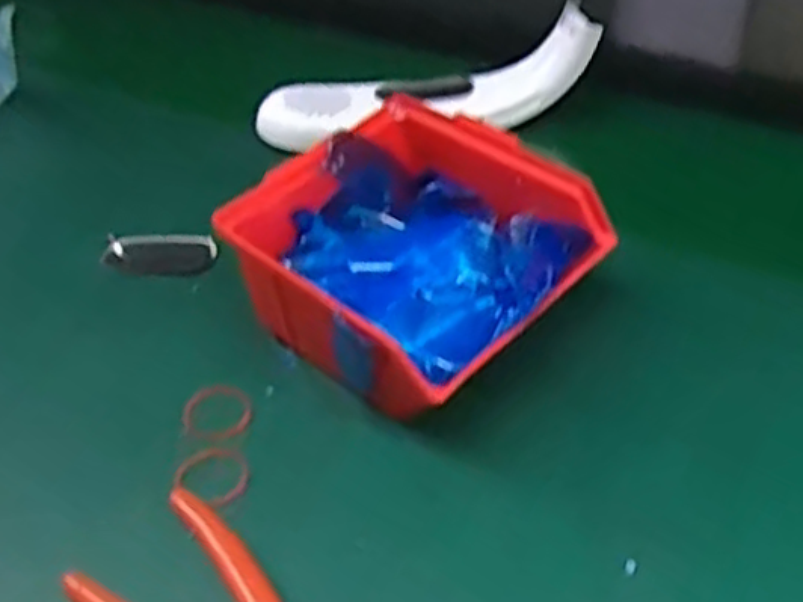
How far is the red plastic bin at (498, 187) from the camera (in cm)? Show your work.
Opposite edges: (284, 345), (516, 136)
Real size ≈ 14.2 cm
Size in pixels = √((516 − 284)² + (345 − 136)²) = 312 px
Focal length ≈ 950 px
Distance = focal length × real size ÷ size in pixels = 950 × 14.2 ÷ 312 = 43.2 cm
